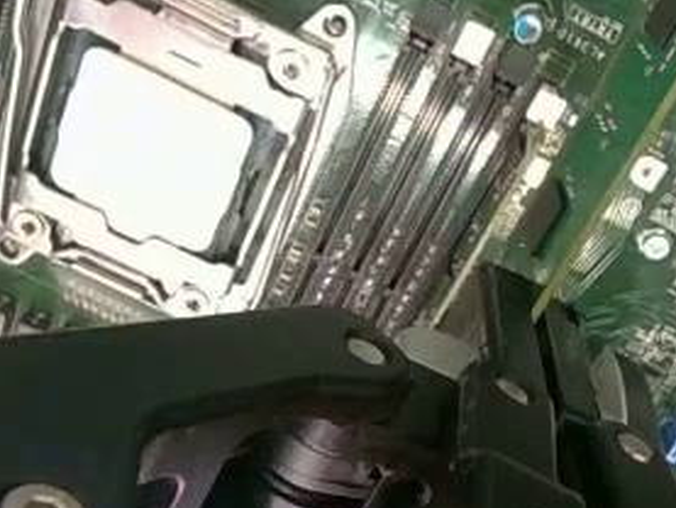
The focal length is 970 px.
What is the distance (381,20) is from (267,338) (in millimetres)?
135

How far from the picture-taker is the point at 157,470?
9.2 centimetres

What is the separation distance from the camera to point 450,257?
24.8cm

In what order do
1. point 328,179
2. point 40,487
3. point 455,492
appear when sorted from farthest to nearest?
point 328,179 → point 455,492 → point 40,487

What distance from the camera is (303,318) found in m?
0.120

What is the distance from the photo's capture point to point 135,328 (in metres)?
0.102

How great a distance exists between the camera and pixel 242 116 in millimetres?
239

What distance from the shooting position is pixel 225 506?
0.107 meters

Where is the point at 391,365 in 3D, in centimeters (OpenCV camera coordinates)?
(0.7, 1.4, 12.2)

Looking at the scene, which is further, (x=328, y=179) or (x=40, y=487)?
(x=328, y=179)

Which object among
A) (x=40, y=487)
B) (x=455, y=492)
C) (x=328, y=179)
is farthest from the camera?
(x=328, y=179)

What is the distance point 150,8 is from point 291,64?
3.4 centimetres

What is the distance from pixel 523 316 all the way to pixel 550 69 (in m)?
0.092

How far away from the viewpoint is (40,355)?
92mm

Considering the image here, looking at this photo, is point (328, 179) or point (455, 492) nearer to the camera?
point (455, 492)

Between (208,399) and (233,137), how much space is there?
151mm

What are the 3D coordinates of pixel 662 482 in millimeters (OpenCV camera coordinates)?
(42, 29, 119)

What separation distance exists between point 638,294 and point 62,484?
0.636ft

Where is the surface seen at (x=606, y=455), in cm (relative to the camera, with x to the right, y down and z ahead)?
(3.5, 2.6, 12.2)

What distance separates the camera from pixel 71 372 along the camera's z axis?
91 millimetres

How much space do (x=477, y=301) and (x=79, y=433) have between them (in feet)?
0.281

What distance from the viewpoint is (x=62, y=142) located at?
0.249 m

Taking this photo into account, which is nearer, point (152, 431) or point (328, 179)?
point (152, 431)
